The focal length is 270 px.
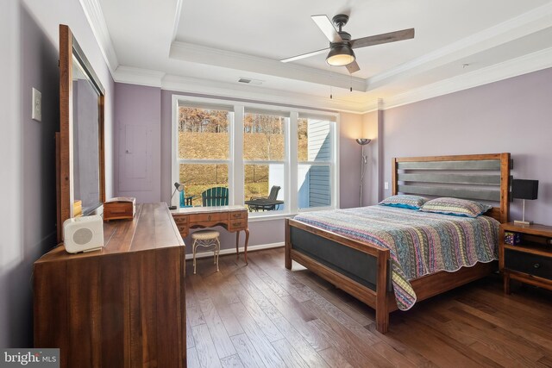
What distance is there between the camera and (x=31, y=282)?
42.8 inches

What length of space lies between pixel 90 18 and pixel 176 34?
102cm

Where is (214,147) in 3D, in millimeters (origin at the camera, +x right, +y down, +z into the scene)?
(-940, -552, 4180)

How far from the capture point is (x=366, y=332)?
219cm

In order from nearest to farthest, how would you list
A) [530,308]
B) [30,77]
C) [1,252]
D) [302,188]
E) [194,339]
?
[1,252]
[30,77]
[194,339]
[530,308]
[302,188]

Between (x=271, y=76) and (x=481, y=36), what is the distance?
242cm

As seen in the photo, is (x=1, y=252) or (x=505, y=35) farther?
(x=505, y=35)

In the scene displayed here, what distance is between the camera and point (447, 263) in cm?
266

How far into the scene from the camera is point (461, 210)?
3.29 metres

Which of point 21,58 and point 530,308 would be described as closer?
point 21,58

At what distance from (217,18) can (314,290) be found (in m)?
2.96

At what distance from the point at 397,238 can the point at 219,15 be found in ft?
8.75

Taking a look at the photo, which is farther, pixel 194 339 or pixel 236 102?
pixel 236 102

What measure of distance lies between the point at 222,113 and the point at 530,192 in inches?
155

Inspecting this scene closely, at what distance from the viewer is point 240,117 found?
4246mm

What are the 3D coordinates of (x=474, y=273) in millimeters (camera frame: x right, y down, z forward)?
(2167, 978, 2988)

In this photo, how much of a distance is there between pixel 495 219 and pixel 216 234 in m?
3.47

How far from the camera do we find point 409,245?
2.44 meters

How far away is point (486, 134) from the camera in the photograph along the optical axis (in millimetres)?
3561

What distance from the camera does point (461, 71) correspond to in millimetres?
3613

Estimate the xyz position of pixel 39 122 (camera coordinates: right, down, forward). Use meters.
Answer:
(-1.09, -0.28, 1.26)

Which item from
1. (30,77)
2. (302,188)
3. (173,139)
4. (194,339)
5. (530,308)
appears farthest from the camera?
(302,188)

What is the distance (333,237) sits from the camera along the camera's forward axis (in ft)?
9.25
